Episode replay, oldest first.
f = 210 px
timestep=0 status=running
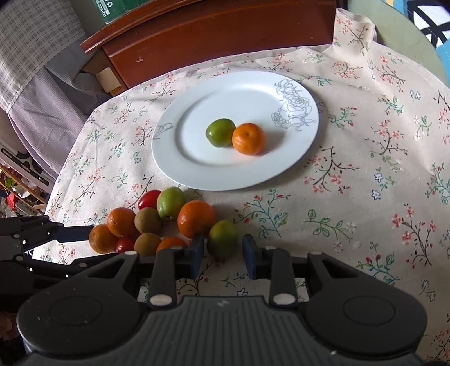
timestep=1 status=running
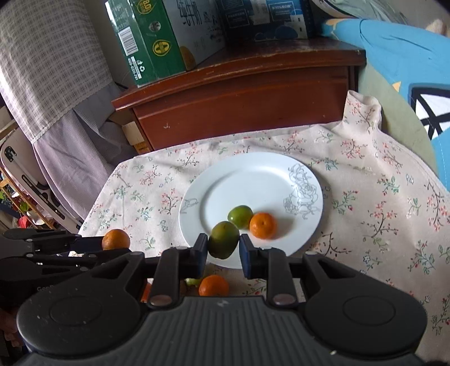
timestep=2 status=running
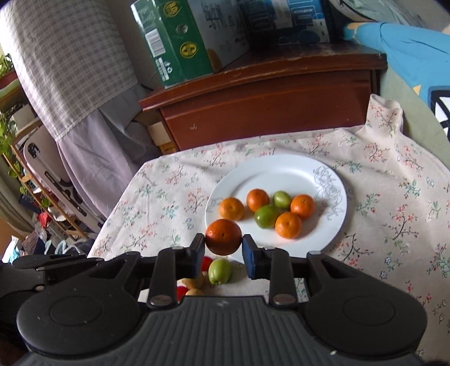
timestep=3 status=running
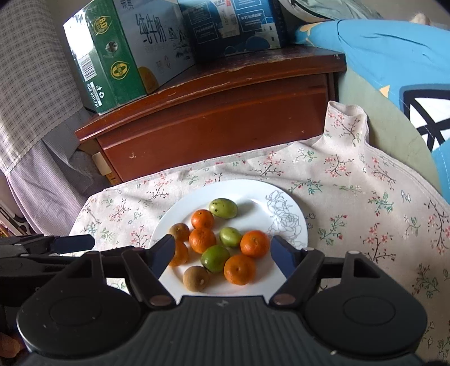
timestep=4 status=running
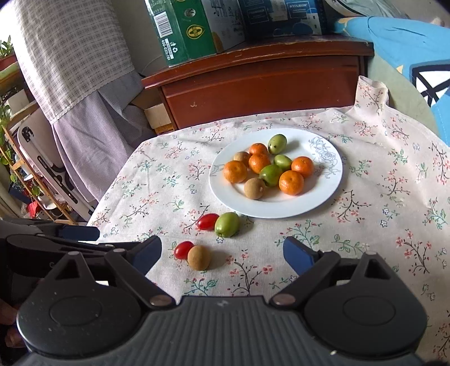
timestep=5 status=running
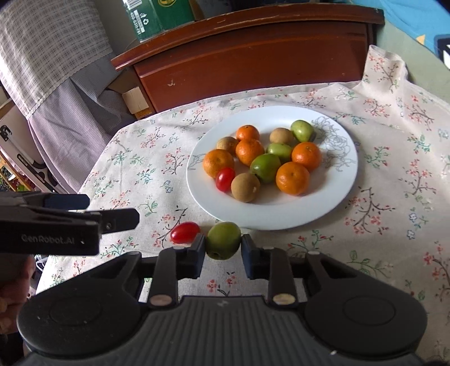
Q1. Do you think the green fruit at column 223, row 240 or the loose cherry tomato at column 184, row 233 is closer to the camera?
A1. green fruit

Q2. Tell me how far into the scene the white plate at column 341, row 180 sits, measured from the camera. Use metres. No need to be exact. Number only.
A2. 0.19

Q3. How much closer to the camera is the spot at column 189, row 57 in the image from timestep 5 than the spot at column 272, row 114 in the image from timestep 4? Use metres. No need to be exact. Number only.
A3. 0.11

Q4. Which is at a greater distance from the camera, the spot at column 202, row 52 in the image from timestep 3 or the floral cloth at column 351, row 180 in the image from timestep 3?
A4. spot at column 202, row 52 in the image from timestep 3

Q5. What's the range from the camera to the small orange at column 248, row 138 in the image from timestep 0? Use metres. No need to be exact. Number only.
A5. 0.19

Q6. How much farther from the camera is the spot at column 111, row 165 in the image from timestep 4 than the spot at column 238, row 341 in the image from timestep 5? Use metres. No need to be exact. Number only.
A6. 0.60

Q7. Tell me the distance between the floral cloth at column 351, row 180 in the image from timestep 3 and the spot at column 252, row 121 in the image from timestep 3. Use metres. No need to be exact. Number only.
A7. 0.18

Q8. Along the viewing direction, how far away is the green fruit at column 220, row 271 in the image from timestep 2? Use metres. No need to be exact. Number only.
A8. 0.23

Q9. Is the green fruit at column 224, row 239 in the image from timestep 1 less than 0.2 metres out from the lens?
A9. yes

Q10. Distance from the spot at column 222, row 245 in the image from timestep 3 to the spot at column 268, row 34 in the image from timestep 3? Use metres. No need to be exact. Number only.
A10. 0.45

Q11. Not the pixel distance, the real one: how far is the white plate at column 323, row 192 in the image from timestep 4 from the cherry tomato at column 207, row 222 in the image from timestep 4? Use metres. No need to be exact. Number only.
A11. 0.15

